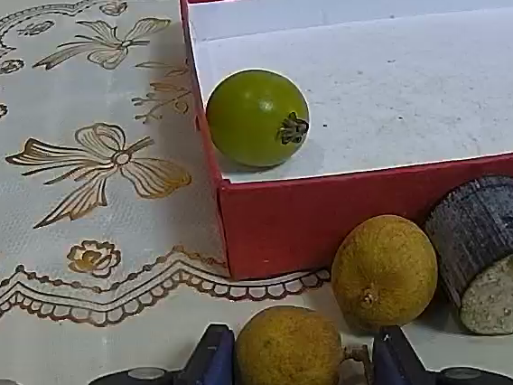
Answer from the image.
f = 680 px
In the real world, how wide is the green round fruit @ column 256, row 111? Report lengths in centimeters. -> 3.4 centimeters
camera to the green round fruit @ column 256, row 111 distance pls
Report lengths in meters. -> 0.225 meters
